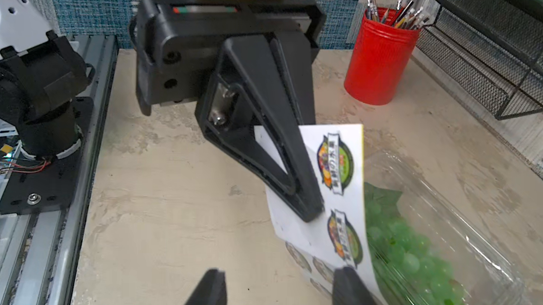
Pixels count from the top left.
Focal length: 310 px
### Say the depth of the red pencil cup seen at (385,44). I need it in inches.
about 22.5 inches

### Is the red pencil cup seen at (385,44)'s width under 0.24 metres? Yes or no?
yes

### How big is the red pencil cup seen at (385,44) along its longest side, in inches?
about 5.9 inches

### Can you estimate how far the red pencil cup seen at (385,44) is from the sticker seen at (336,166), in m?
about 0.497 metres

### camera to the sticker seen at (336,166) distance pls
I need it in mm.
about 125 millimetres

